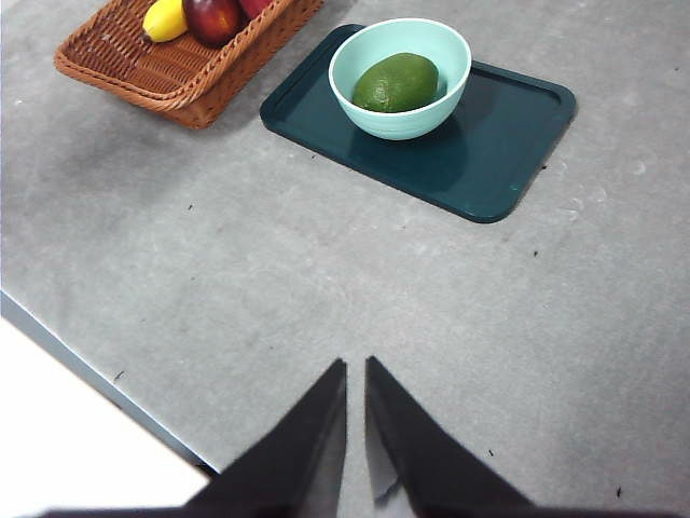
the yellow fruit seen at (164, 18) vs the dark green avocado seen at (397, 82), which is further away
yellow fruit
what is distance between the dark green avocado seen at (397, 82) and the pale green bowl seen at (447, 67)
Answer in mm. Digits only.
55
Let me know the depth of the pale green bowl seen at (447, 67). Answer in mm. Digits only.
428
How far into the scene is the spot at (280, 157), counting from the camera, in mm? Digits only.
460
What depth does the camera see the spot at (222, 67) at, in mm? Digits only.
441
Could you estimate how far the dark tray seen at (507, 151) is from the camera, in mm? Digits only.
419
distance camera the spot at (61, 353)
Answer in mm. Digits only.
391
